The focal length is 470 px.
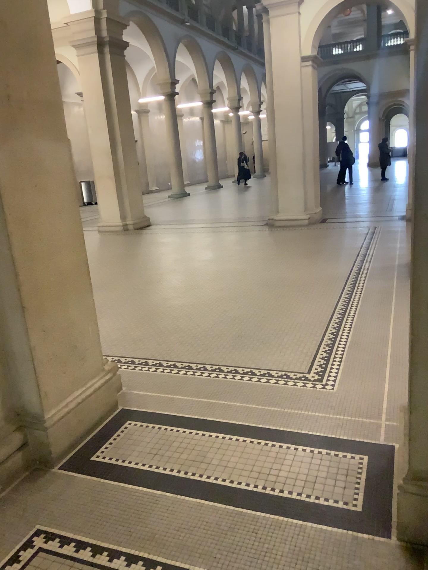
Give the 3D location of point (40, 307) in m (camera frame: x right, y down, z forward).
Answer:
(-0.88, 0.15, 2.41)

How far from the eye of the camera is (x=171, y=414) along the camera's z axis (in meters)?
2.89

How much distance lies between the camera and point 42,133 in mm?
2385

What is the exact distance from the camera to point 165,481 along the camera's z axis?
89.1 inches

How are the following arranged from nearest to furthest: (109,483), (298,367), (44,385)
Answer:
(109,483) < (44,385) < (298,367)

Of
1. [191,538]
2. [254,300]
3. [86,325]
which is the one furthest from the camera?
[254,300]

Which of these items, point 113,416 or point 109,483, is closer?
point 109,483

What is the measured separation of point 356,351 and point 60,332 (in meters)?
2.13

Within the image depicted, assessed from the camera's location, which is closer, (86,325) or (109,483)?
(109,483)

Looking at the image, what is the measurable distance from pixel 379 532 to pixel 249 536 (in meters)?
0.51

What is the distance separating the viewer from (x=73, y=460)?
2480mm

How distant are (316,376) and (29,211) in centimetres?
208

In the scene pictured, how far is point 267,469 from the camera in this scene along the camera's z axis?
229 centimetres

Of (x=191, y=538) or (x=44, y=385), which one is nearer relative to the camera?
(x=191, y=538)

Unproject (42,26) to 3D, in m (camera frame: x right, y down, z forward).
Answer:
(-0.85, -1.25, 2.35)

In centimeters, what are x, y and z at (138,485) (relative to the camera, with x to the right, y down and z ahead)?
(-36, 99, 225)

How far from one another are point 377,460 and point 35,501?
163 centimetres

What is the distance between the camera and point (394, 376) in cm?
306

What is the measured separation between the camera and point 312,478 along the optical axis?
2197mm

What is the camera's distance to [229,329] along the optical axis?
13.7 feet

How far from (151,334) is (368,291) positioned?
223 cm

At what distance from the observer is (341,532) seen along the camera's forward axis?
1.88m

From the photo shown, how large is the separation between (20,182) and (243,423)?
5.77ft
